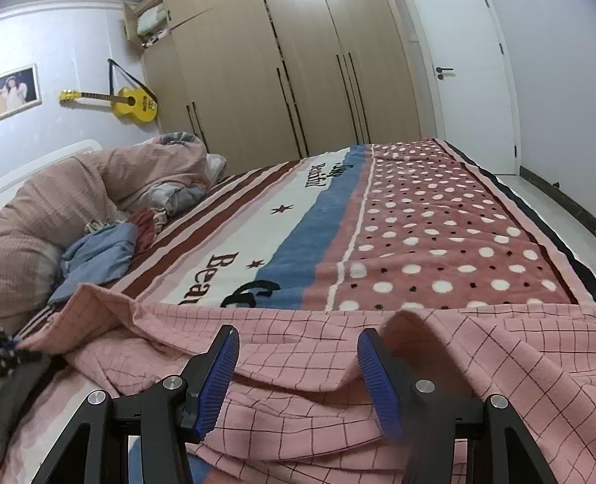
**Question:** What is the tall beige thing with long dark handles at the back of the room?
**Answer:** It is a wardrobe.

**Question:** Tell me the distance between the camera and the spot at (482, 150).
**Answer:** Around 192.3 cm.

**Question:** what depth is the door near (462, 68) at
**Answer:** Around 162.2 cm.

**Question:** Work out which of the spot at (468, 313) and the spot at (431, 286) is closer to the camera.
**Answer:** The spot at (468, 313).

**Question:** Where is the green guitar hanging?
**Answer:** On the wall, but it's yellow, not green.

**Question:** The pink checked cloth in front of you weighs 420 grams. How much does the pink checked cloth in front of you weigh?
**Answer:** The pink checked cloth weighs 420 grams.

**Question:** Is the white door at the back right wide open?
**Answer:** No, it's closed.

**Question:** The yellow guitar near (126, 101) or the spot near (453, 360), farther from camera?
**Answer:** The yellow guitar.

